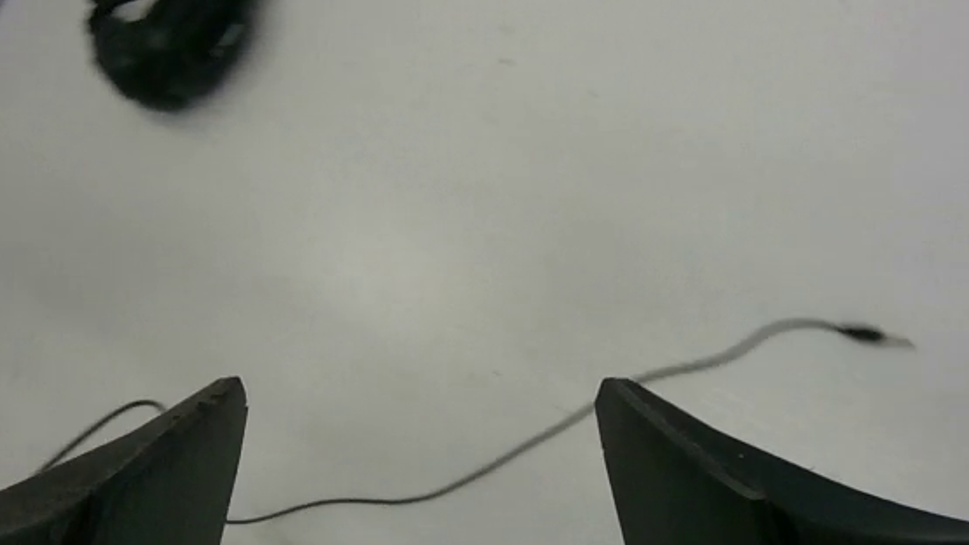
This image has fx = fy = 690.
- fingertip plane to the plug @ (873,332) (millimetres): 150
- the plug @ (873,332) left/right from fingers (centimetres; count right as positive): 25.5
